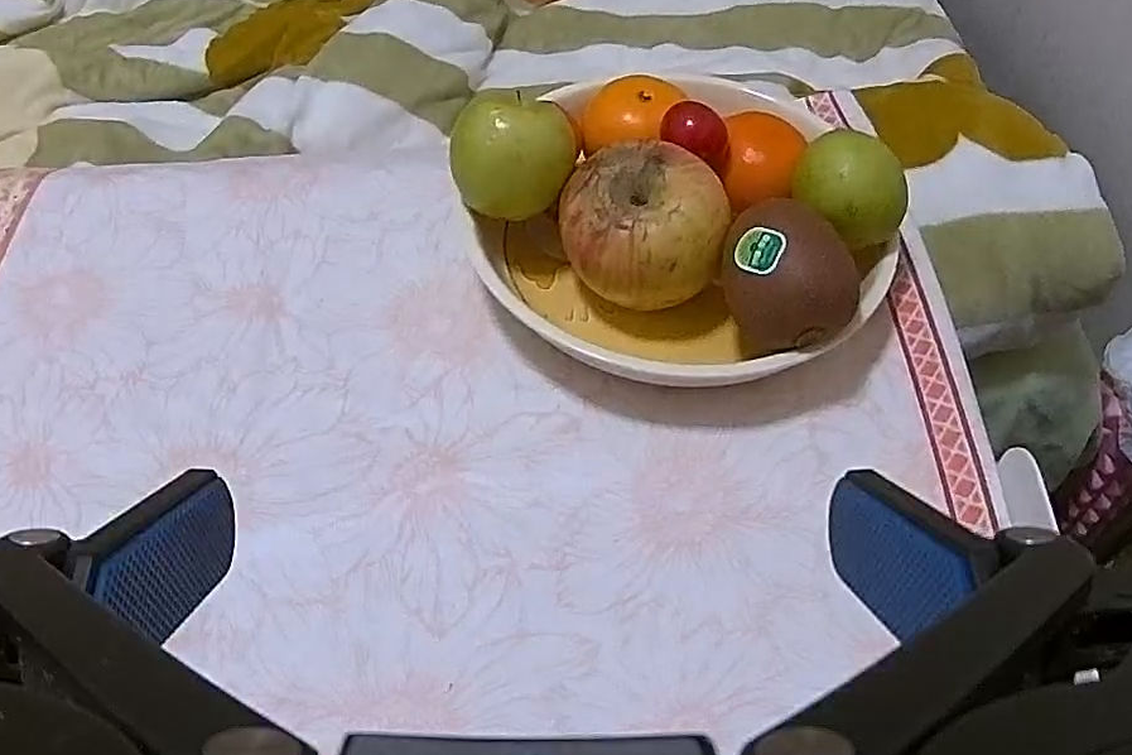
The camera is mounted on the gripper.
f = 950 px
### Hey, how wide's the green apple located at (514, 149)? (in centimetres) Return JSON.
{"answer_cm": 5.3}

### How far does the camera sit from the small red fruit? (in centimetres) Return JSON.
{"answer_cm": 41.4}

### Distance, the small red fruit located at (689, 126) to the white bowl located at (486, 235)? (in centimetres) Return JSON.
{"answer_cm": 10.2}

